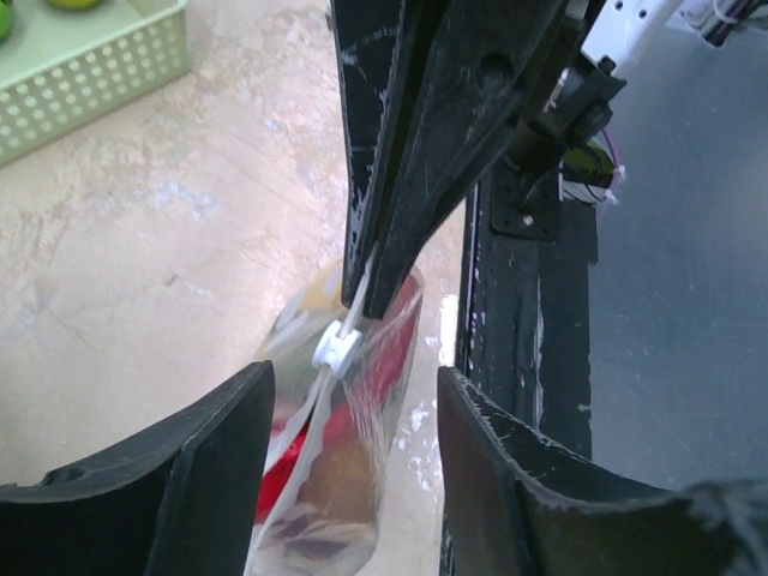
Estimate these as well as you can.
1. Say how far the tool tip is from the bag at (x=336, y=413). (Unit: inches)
0.7 inches.
